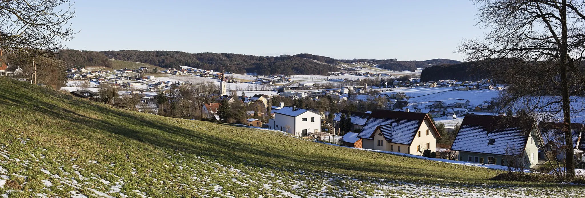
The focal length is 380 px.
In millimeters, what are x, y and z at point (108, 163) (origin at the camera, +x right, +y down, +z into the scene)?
(-5101, 1782, 10469)

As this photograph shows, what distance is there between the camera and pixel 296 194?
9.98 metres

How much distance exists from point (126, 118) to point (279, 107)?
169 ft

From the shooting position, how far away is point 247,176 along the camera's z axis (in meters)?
12.1

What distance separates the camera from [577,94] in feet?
41.4

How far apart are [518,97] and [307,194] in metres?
8.17

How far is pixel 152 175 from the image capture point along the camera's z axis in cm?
1018

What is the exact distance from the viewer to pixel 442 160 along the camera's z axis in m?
28.4

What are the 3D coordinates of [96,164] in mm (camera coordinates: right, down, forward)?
(-5207, 1743, 10062)

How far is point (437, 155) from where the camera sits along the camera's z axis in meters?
37.6

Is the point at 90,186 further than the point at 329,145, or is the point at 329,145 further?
the point at 329,145

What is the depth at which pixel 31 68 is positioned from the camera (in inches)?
1636

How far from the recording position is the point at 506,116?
13930 mm

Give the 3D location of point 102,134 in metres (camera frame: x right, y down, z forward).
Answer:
(-7.32, 1.37, 14.62)

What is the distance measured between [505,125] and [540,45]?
23.7 metres

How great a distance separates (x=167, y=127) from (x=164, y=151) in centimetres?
735

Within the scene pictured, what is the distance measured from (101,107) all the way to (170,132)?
17.6 ft

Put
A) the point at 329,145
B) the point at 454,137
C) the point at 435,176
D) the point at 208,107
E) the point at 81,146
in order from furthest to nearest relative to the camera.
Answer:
the point at 208,107
the point at 454,137
the point at 329,145
the point at 435,176
the point at 81,146

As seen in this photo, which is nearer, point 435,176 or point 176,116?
point 435,176

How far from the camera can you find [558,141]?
13.6 m

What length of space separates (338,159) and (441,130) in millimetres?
36866

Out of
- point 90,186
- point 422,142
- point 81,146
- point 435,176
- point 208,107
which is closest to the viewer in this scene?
point 90,186

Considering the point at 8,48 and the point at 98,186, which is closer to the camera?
the point at 98,186
